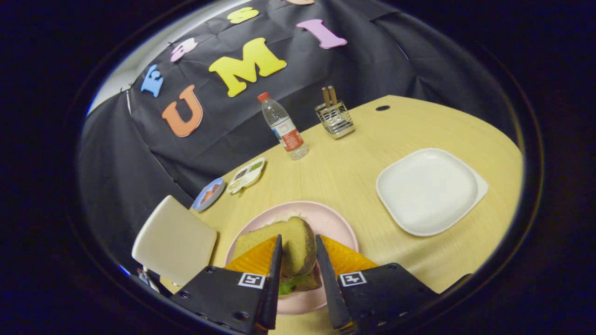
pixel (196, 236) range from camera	23 cm
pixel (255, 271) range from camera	8 cm
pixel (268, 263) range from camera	9 cm
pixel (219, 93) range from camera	63 cm
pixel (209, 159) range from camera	80 cm
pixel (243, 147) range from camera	80 cm
